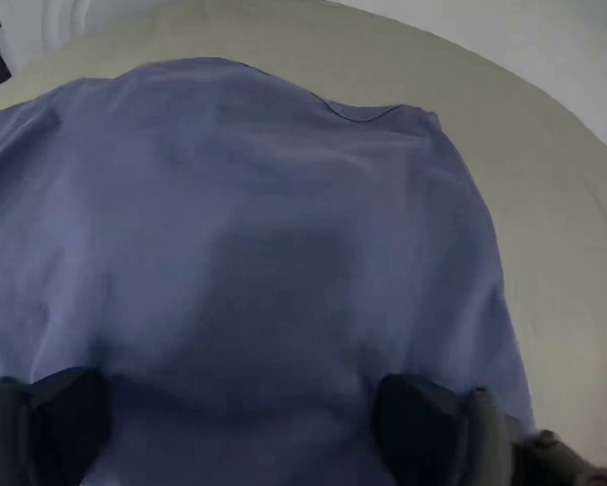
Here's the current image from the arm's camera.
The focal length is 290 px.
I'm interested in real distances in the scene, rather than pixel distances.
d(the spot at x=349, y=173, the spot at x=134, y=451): 162 mm.
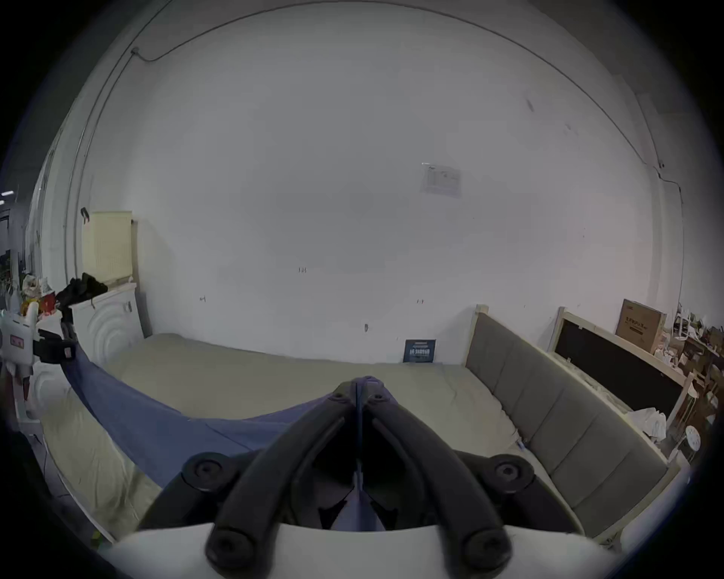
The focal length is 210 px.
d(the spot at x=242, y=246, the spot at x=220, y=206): 271 mm.
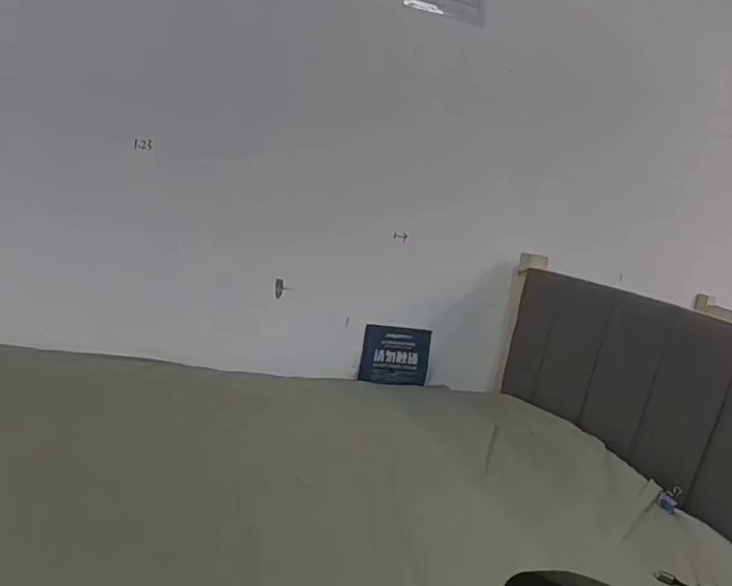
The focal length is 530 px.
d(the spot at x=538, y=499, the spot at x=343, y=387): 524 mm.
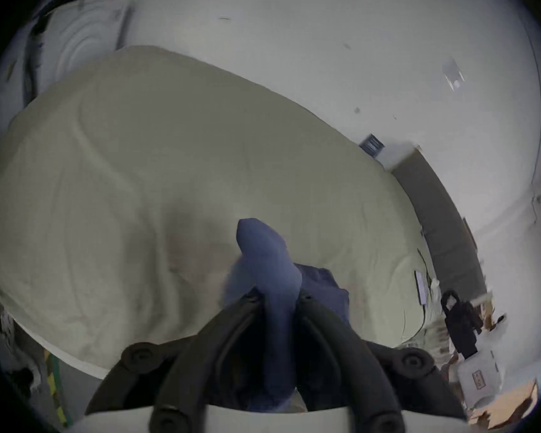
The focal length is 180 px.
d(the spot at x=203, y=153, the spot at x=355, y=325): 507 mm.
